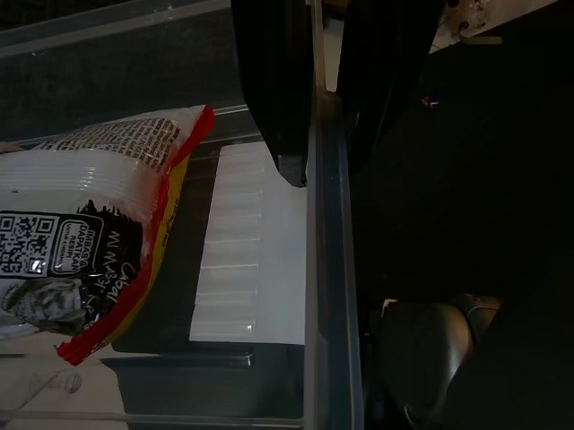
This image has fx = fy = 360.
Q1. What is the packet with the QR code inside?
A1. A clear bin

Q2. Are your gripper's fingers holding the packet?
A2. No, the packet is lying away from your gripper's fingers.

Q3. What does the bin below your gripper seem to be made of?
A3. Clear plastic

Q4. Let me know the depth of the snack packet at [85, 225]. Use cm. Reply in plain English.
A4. From the look of it, the snack packet at [85, 225] is 9.5 cm from the camera.

